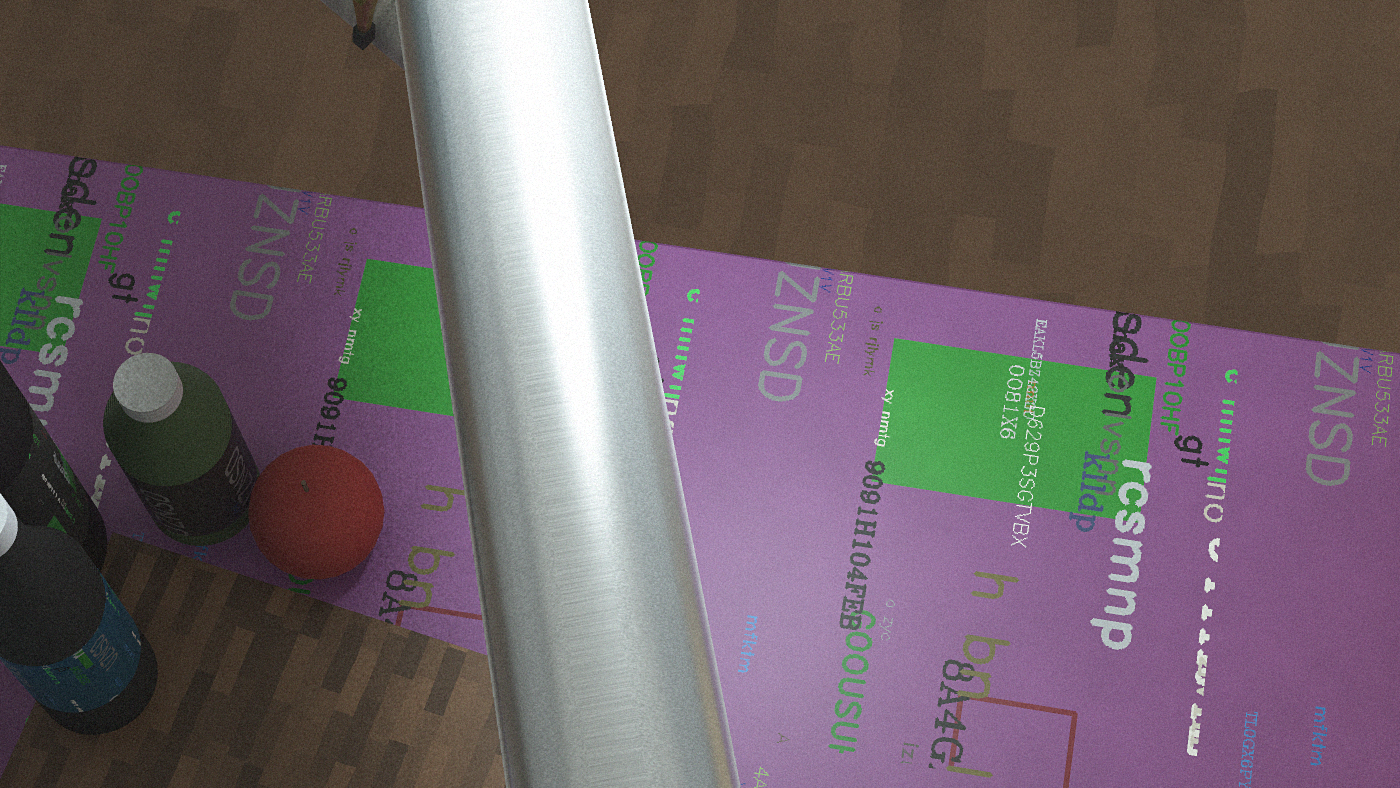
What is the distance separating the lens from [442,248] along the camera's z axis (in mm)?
921

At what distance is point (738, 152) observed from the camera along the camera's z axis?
2261 mm

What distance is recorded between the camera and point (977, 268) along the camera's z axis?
2214mm

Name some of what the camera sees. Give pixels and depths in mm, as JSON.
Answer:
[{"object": "bottle", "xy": [180, 449], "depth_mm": 1258}]

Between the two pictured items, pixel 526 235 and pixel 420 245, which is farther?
pixel 420 245

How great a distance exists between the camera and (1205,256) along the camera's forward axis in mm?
2214

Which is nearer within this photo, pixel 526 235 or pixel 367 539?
pixel 526 235

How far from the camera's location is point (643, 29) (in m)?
2.310

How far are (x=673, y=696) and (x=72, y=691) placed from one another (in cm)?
52.9

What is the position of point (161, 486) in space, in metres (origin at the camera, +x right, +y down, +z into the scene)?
(-0.259, 0.044, 1.277)

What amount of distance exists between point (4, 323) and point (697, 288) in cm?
36.7

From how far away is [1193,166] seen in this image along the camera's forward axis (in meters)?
2.247

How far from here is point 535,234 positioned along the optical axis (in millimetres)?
900

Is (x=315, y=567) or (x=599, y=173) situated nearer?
(x=599, y=173)

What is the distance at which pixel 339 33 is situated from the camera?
2315mm

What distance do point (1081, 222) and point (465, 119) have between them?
1357 mm

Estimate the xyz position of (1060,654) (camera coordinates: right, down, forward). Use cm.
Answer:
(18.0, 13.0, 132.3)

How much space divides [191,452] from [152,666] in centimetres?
12.5
